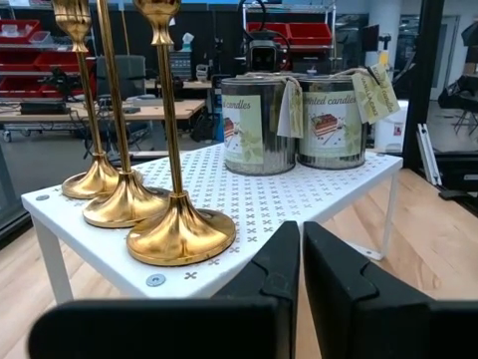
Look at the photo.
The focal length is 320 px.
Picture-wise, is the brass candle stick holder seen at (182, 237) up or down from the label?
down
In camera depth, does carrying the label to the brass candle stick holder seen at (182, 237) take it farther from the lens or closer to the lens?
closer
